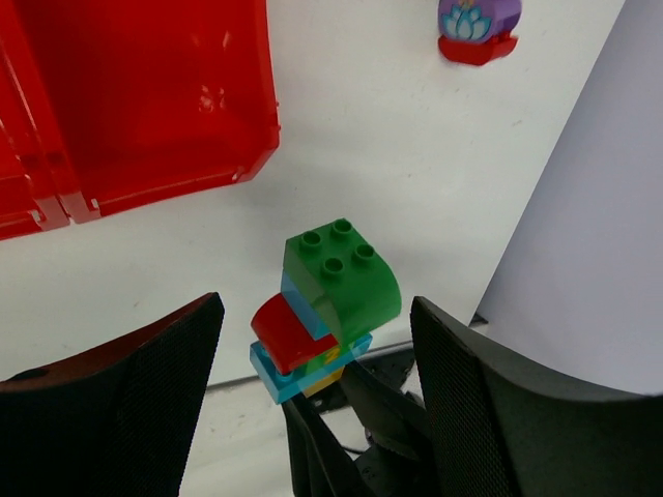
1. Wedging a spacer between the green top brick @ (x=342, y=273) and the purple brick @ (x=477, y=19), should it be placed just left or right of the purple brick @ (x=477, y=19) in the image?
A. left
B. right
A
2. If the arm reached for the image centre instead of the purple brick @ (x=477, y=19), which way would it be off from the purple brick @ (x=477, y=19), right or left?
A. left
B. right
A
